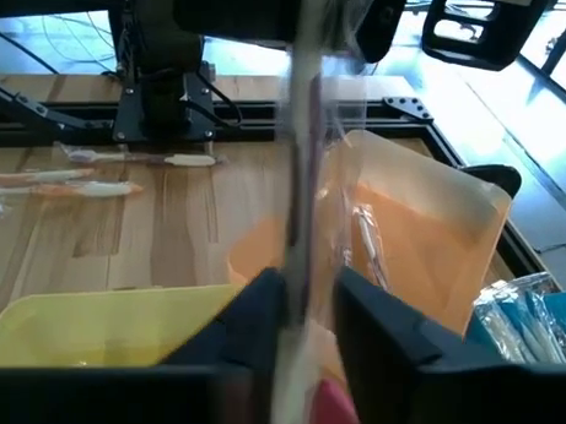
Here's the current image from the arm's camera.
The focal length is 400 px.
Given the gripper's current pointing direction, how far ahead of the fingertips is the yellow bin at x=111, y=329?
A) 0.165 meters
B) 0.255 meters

A)

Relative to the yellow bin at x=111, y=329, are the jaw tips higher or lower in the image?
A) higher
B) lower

A)

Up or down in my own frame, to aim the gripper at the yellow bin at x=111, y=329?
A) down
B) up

A)

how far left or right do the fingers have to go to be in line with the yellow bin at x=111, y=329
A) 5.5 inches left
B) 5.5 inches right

A)

